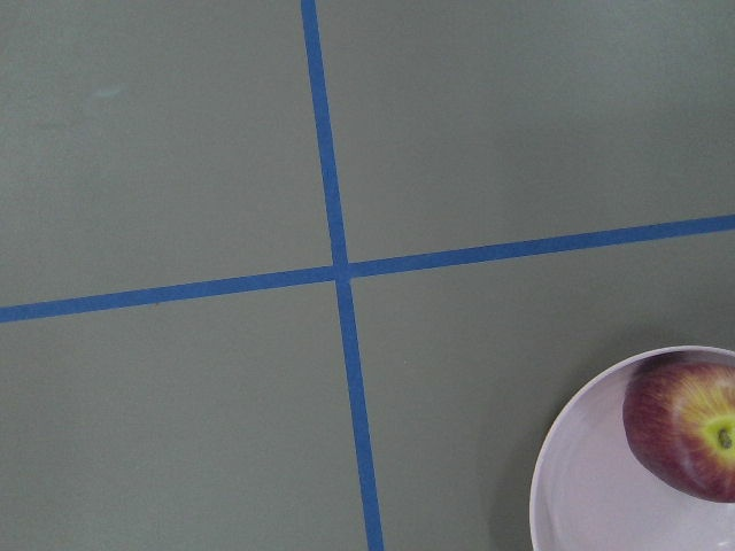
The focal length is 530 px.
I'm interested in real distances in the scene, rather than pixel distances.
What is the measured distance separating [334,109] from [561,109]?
0.153 m

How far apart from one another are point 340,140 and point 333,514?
24.6 cm

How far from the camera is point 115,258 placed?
354 mm

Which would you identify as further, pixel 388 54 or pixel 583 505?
pixel 388 54

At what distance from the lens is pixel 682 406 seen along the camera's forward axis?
11.18 inches

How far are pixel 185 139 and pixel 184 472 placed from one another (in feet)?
0.722

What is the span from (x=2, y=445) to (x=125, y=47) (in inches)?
10.96

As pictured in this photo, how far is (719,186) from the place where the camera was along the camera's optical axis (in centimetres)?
35.6

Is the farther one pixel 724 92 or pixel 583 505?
pixel 724 92

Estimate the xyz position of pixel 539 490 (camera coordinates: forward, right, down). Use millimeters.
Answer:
(326, 105, 130)

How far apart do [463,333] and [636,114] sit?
0.622 ft

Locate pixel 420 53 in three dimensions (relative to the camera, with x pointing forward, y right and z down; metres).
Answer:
(0.363, 0.036, -0.153)

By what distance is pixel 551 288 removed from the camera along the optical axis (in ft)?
1.155

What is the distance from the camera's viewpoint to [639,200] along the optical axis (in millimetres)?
356

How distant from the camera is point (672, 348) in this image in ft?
1.062

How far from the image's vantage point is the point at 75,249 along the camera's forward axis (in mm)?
355

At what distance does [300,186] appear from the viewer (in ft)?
1.171

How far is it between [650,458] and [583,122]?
8.49 inches

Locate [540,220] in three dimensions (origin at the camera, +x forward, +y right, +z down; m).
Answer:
(0.355, 0.115, -0.038)

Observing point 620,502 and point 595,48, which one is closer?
point 620,502

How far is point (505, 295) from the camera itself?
35.2 centimetres
